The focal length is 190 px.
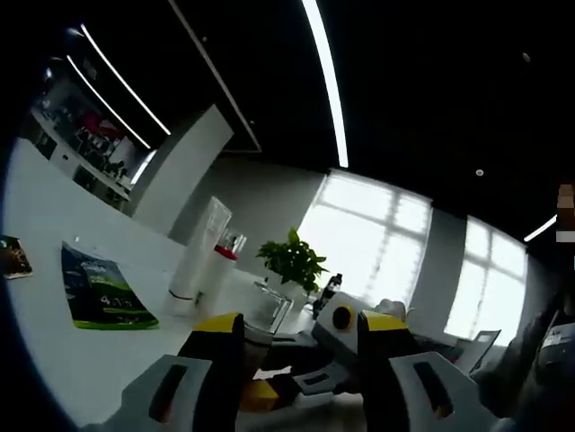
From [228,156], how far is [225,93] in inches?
54.49

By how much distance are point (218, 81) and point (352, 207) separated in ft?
8.366

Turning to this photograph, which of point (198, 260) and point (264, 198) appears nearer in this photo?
point (198, 260)

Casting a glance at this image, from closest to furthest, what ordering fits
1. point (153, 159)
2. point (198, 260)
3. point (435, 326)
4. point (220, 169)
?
point (198, 260)
point (435, 326)
point (153, 159)
point (220, 169)

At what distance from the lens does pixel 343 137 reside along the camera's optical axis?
2020 millimetres

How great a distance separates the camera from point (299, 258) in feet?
3.102

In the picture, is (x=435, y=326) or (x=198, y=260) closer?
(x=198, y=260)

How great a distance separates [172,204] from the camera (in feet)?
7.047

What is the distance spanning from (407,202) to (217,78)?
10.392 feet

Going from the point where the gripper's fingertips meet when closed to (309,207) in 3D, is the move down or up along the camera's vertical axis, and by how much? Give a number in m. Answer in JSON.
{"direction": "up", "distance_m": 0.312}

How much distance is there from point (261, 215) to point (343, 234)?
3.794 feet

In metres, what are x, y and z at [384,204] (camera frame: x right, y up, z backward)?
(1.266, 0.310, -2.509)

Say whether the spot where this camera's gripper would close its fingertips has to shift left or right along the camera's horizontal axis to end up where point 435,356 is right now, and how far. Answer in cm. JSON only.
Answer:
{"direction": "right", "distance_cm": 6.0}

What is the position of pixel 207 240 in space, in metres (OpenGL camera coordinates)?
(-0.126, -0.020, -0.251)

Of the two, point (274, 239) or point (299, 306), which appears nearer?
point (299, 306)

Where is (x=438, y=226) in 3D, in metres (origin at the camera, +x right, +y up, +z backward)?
(2.070, 0.002, -2.206)

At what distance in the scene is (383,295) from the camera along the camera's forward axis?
2048 millimetres

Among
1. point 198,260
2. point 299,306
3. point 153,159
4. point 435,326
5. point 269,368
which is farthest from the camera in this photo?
point 153,159

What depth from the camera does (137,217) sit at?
1699 millimetres

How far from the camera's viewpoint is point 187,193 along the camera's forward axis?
7.675ft

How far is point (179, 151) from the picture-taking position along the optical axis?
201.5 centimetres

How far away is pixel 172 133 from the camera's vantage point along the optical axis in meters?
2.146

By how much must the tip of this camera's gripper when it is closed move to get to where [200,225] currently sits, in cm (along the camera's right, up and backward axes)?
(-13.1, 5.2, -11.8)

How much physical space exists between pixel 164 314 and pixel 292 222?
2369mm

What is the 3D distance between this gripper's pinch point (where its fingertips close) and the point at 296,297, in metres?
0.827

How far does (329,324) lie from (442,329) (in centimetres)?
268.0

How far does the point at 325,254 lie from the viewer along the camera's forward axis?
7.765 feet
